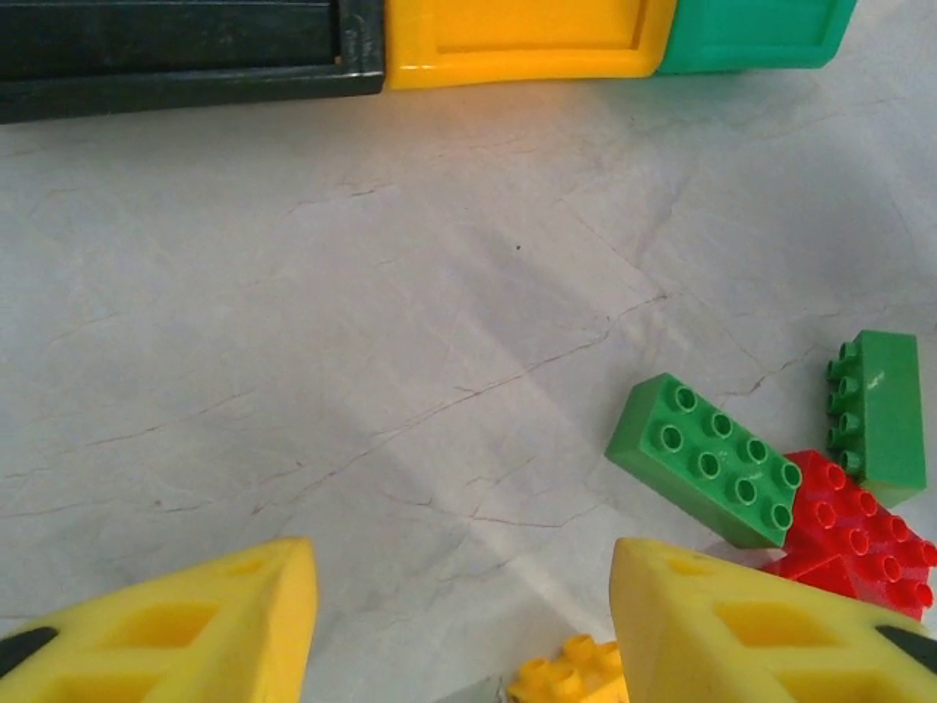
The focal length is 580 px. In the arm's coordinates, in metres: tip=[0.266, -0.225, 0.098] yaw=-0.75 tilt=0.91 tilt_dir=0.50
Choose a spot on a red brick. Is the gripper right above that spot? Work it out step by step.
Red brick: at (857, 544)
Going straight down, the gripper lands at: (359, 580)
Offset right in the picture: about 0.170 m
Offset up in the picture: about 0.010 m
Picture right, in the arm's axes = (cos(yaw), sin(yaw)) = (cos(-0.75), sin(-0.75)) = (0.732, -0.682)
Picture up, in the arm's axes = (-sin(yaw), cos(yaw)) = (0.682, 0.732)
Move = offset right * picture right + offset up * picture up = 0.170 * (0.732, -0.682) + 0.010 * (0.682, 0.732) = (0.131, -0.109) m
New position = tip + move = (0.266, -0.225) + (0.131, -0.109) = (0.397, -0.334) m
Distance to move = sqrt(0.131^2 + (-0.109)^2) = 0.170 m
Lined up (within 0.02 m)? 0.170 >= 0.02, so no
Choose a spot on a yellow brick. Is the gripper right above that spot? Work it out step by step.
Yellow brick: at (579, 678)
Going straight down, the gripper lands at: (359, 580)
Offset right in the picture: about 0.055 m
Offset up in the picture: about -0.025 m
Picture right, in the arm's axes = (cos(yaw), sin(yaw)) = (cos(-0.75), sin(-0.75)) = (0.732, -0.682)
Picture up, in the arm's axes = (-sin(yaw), cos(yaw)) = (0.682, 0.732)
Move = offset right * picture right + offset up * picture up = 0.055 * (0.732, -0.682) + (-0.025) * (0.682, 0.732) = (0.023, -0.056) m
New position = tip + move = (0.266, -0.225) + (0.023, -0.056) = (0.289, -0.281) m
Distance to move = sqrt(0.023^2 + (-0.056)^2) = 0.061 m
Lined up (within 0.02 m)? 0.061 >= 0.02, so no
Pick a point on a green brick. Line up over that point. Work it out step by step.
Green brick: at (703, 459)
Going straight down, the gripper lands at: (359, 580)
Offset right in the picture: about 0.108 m
Offset up in the picture: about 0.037 m
Picture right, in the arm's axes = (cos(yaw), sin(yaw)) = (cos(-0.75), sin(-0.75)) = (0.732, -0.682)
Picture up, in the arm's axes = (-sin(yaw), cos(yaw)) = (0.682, 0.732)
Move = offset right * picture right + offset up * picture up = 0.108 * (0.732, -0.682) + 0.037 * (0.682, 0.732) = (0.104, -0.047) m
New position = tip + move = (0.266, -0.225) + (0.104, -0.047) = (0.370, -0.272) m
Distance to move = sqrt(0.104^2 + (-0.047)^2) = 0.114 m
Lined up before moving (within 0.02 m)? 0.114 >= 0.02, so no
